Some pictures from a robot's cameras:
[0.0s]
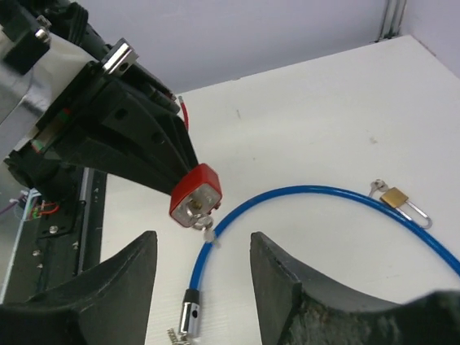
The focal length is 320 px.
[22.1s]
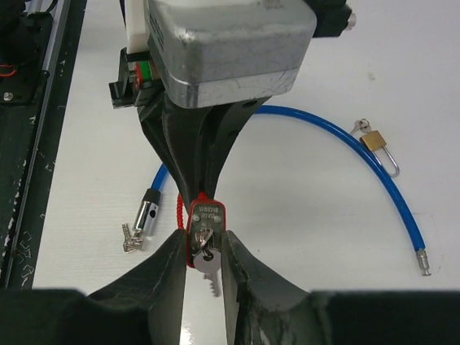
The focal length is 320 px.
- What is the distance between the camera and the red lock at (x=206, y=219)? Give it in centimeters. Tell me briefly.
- About 15.4 centimeters.
